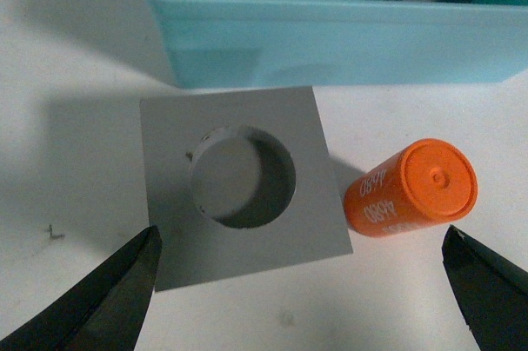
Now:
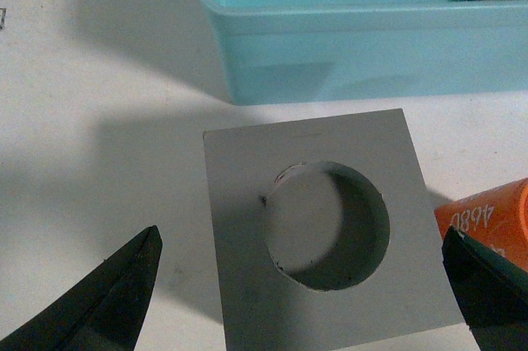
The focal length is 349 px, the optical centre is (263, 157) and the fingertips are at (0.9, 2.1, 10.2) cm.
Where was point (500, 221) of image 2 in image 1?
[389, 179]
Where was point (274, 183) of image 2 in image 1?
[200, 143]
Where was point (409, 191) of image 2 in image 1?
[313, 151]
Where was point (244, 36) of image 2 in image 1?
[179, 21]
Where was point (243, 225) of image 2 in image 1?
[170, 176]
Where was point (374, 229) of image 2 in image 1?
[286, 185]
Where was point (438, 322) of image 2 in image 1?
[332, 253]
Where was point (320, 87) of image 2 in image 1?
[253, 72]
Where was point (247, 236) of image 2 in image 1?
[174, 185]
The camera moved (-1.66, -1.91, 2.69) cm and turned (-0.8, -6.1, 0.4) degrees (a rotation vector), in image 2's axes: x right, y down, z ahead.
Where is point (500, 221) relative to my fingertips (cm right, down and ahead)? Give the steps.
Match in image 1: (389, 179)
Lens distortion: small
With the camera's turn undone = (389, 179) rotated by (0.8, 6.1, -0.4) degrees = (433, 174)
Disparity in x = 433 - 500 = -67 px
Pixels from centre = 433 - 263 = 170 px
Depth = (focal length * move right - pixels from centre * move ahead) / disparity = (349 * (-1.66) - 170 * 2.69) / (-67) = (-579.34 - 457.3) / (-67) = -1036.64 / (-67) = 15.5 cm
Right of the camera: about 10.7 cm
Down from the camera: about 2.9 cm
From the fingertips = (right, down, depth) - fingertips = (10.7, 2.9, 15.5) - (0.9, 2.1, 10.2) = (9.8, 0.8, 5.3) cm
Would closing now pinch that exact spot? no
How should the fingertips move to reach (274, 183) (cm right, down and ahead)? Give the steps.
Match in image 1: (200, 143)
Lens distortion: small
With the camera's turn undone = (200, 143) rotated by (0.8, 6.1, -0.4) degrees = (238, 139)
Disparity in y = 139 - 183 = -44 px
Pixels from centre = 139 - 157 = -18 px
Depth = (focal length * move down - pixels from centre * move ahead) / disparity = (349 * (-1.91) - (-18) * 2.69) / (-44) = (-666.59 - (-48.42)) / (-44) = -618.17 / (-44) = 14.0 cm
Right of the camera = (x - centre x) * depth / focal length = (274 - 263) * 14.0 / 349 = 0.4 cm
Down from the camera = (y - centre y) * depth / focal length = (183 - 157) * 14.0 / 349 = 1.0 cm
From the fingertips = (right, down, depth) - fingertips = (0.4, 1.0, 14.0) - (0.9, 2.1, 10.2) = (-0.5, -1.1, 3.8) cm
Would closing now pinch that exact spot? no
